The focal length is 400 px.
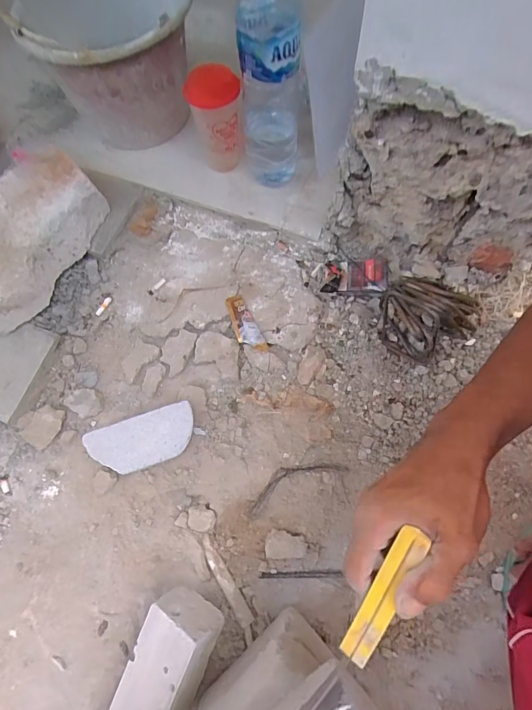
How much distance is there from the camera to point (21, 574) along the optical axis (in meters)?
0.558

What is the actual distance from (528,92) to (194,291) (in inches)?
18.82

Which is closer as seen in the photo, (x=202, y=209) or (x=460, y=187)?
(x=460, y=187)

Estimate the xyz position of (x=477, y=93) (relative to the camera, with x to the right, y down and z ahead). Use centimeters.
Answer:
(19.3, -23.8, 36.4)

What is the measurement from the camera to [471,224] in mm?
539

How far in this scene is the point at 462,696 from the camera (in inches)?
19.56

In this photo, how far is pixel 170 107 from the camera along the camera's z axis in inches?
26.57

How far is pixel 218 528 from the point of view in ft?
1.855

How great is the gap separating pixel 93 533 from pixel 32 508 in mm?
99

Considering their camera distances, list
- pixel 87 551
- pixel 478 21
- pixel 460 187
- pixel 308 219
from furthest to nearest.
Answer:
pixel 308 219, pixel 87 551, pixel 460 187, pixel 478 21

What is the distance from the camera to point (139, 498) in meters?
0.581

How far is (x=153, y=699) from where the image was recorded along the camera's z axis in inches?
17.94

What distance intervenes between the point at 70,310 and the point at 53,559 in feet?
1.216

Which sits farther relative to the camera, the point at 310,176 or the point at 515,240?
the point at 310,176

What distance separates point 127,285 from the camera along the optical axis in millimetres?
665

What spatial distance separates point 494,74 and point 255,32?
279mm

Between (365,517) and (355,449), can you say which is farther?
(355,449)

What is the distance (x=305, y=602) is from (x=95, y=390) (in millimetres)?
426

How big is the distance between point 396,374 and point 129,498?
1.407ft

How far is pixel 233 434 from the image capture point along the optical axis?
585 millimetres

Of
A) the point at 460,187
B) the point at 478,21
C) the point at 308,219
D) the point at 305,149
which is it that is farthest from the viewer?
the point at 305,149

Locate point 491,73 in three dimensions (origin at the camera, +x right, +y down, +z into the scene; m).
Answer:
(0.182, -0.226, 0.322)

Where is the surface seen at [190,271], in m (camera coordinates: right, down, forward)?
(-0.125, -0.138, 0.662)
